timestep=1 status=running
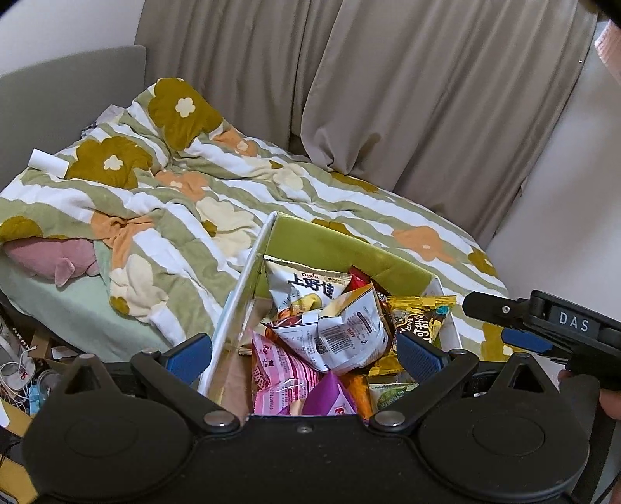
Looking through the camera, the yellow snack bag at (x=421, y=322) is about 27.3 cm away.
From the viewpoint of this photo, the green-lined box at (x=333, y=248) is 36.7 cm away.
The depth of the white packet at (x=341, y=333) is 25.7 cm.
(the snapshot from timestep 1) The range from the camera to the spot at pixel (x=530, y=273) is 107.3 cm.
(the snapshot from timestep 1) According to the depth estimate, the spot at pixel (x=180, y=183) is 85.3 cm from the camera.
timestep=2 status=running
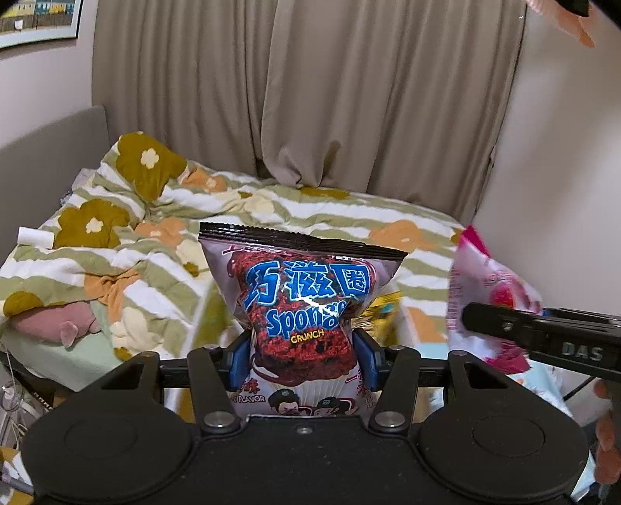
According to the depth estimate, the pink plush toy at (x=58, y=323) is 51.3 cm from the camera.
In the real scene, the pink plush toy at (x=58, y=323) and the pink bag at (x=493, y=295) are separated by 81.9 cm, point to point.
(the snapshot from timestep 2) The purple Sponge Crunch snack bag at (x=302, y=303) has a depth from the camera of 11.7 cm.
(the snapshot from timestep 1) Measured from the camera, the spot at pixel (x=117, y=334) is 52.0 cm away.
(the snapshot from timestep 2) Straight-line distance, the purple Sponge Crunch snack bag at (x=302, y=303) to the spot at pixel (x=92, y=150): 148.2 cm.
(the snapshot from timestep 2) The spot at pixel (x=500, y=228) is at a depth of 123.3 cm.
